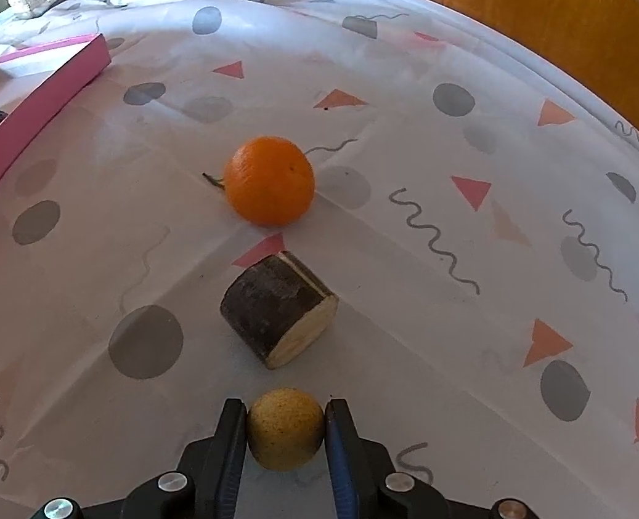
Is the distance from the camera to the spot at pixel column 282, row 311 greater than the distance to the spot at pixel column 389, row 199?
no

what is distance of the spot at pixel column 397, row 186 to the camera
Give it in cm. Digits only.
19.8

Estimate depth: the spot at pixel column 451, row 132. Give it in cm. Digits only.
23.0

